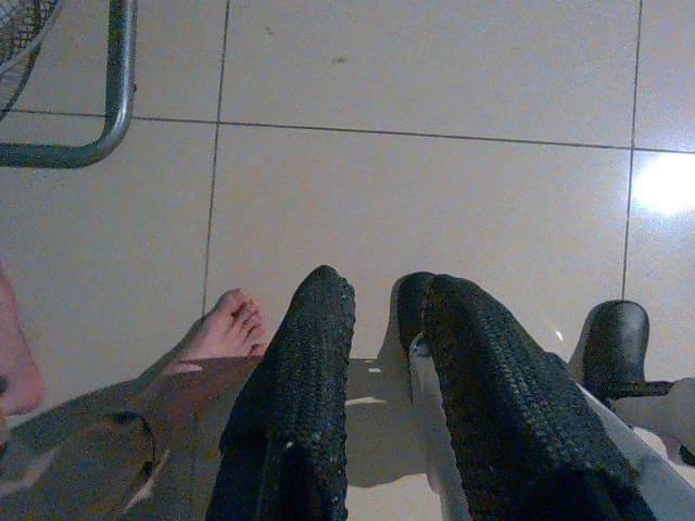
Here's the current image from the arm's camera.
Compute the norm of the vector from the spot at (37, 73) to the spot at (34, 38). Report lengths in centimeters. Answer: 4.4
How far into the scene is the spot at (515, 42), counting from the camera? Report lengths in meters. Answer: 0.614
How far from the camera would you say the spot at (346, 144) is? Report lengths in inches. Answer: 24.1
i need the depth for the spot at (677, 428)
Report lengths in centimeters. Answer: 45.2
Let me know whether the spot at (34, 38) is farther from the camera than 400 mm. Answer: yep
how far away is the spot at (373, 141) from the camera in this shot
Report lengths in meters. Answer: 0.613
